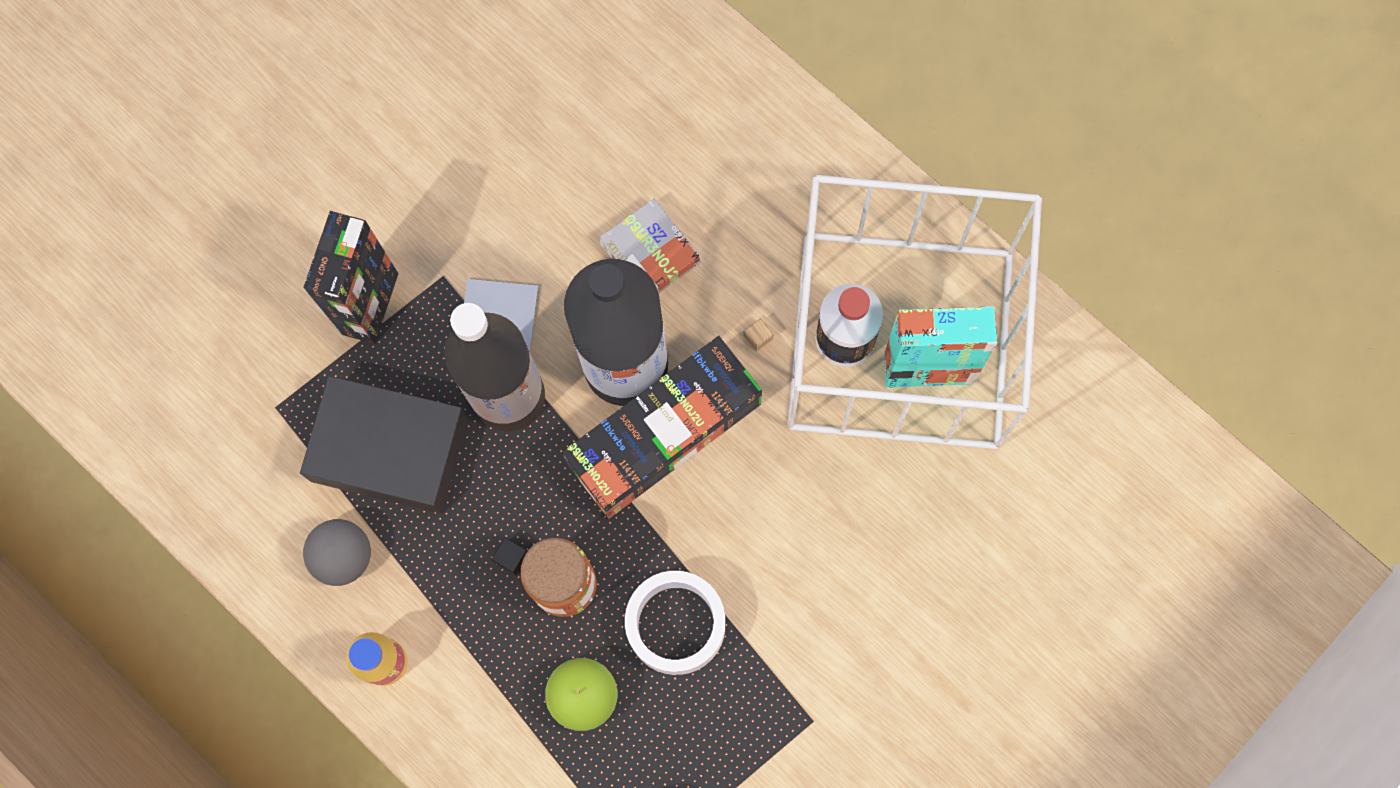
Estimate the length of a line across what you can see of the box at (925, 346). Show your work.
True size ≈ 10.9 cm
Endpoints: (886, 348), (996, 344)
Apparent size = √((996 − 886)² + (348 − 344)²) = 110 px
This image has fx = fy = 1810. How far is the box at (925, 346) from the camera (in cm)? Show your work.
Distance = focal length × true size / apparent size = 1810 × 10.9 / 110 = 179.4 cm
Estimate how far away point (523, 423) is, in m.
1.849
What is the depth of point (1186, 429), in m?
1.858
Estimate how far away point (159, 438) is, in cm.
187.2
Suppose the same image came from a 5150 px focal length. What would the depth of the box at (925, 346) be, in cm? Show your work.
Distance = focal length × true size / apparent size = 5150 × 10.9 / 110 = 510.3 cm
